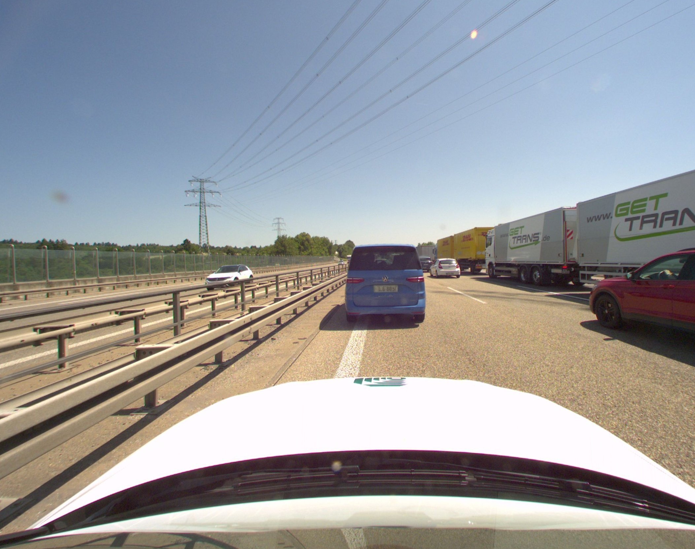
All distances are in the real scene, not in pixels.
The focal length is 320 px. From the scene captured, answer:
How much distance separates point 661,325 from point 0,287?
3161 centimetres

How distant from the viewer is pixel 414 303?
23.2 feet

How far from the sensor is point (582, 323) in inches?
265

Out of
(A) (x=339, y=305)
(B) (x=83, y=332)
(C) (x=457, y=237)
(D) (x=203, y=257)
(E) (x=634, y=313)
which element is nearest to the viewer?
(B) (x=83, y=332)

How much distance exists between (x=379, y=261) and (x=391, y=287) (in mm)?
627

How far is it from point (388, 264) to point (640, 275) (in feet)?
15.8

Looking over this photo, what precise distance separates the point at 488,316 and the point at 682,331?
3.63 metres

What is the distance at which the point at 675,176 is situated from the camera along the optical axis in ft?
25.4

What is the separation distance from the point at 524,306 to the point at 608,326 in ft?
10.4

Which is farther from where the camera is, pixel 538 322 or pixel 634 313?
pixel 538 322

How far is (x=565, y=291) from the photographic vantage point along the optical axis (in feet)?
42.8

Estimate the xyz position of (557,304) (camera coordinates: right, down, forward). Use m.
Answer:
(6.49, 0.93, 9.33)

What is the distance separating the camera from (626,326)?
627cm

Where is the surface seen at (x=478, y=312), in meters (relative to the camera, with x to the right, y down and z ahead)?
(3.61, 1.02, 8.48)

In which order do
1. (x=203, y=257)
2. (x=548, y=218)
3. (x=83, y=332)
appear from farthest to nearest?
(x=203, y=257), (x=548, y=218), (x=83, y=332)

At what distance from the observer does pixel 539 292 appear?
12.7 metres

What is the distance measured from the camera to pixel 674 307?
4.67m

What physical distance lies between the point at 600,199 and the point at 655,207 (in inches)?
96.4

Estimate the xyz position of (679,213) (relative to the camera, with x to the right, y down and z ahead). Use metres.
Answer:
(8.93, -1.62, 7.72)

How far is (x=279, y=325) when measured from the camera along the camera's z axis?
723 cm

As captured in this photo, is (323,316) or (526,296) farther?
(526,296)

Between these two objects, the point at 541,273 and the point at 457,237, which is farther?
the point at 457,237

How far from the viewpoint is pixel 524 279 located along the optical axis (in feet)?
56.8
